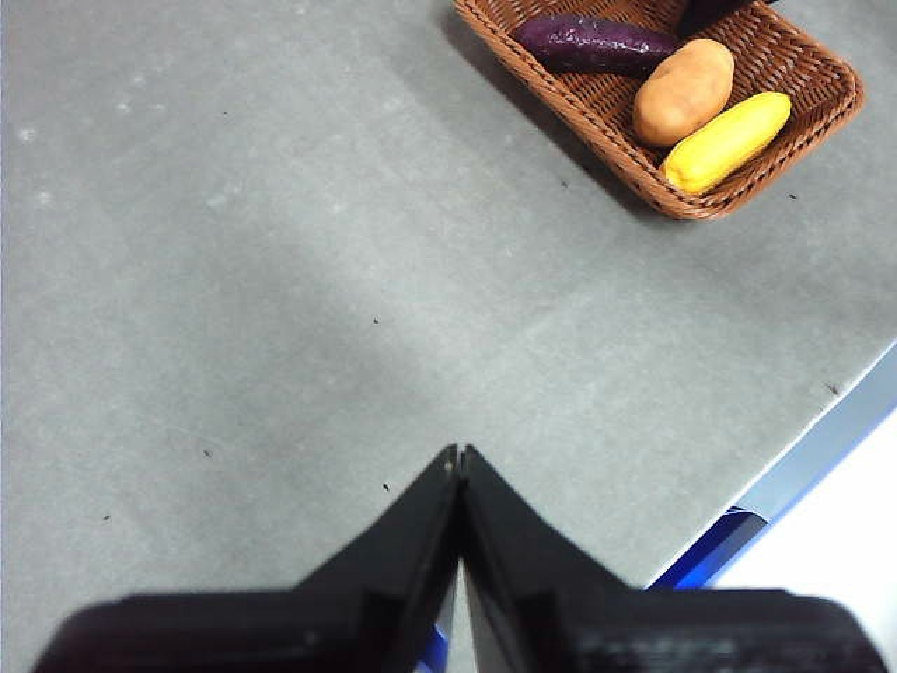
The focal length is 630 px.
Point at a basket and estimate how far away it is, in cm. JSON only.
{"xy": [777, 56], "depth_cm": 51.6}
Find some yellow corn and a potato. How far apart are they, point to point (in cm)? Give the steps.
Yellow corn: at (736, 133), depth ≈ 47.0 cm
Potato: at (687, 91), depth ≈ 48.4 cm
Difference in the image plane ≈ 4.8 cm
Depth difference = 48.4 − 47.0 = 1.4 cm
Distance = √(difference in the image plane² + depth difference²) = √(4.8² + 1.4²) = 5.0 cm
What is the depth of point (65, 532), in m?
0.419
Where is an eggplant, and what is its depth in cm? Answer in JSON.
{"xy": [568, 42], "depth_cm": 52.1}
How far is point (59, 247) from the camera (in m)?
0.504
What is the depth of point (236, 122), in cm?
55.1
